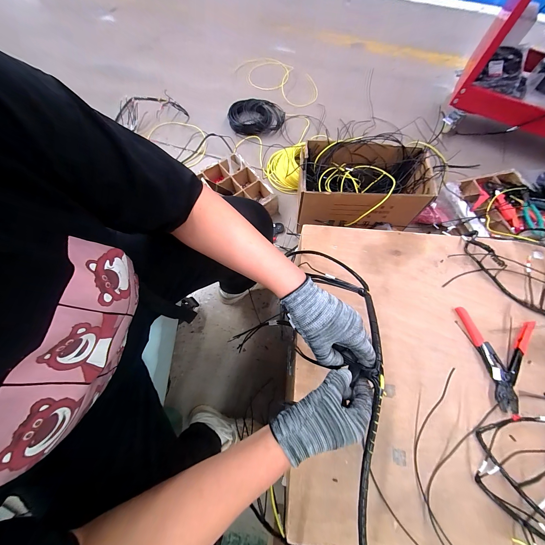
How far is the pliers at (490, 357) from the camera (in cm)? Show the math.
Opposite edges: (456, 307), (518, 413)
True span across the line of sight ≈ 24.7 cm
Apparent span = √((518 - 456)² + (413 - 307)²) = 123 px
Focal length ≈ 230 px
Distance = focal length × true span / apparent span = 230 × 24.7 / 123 = 46.2 cm
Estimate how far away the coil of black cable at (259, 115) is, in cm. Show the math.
Opposite edges: (227, 117), (285, 117)
True span across the line of sight ≈ 27.2 cm
Apparent span = 285 - 227 = 58 px
Distance = focal length × true span / apparent span = 230 × 27.2 / 58 = 107.9 cm
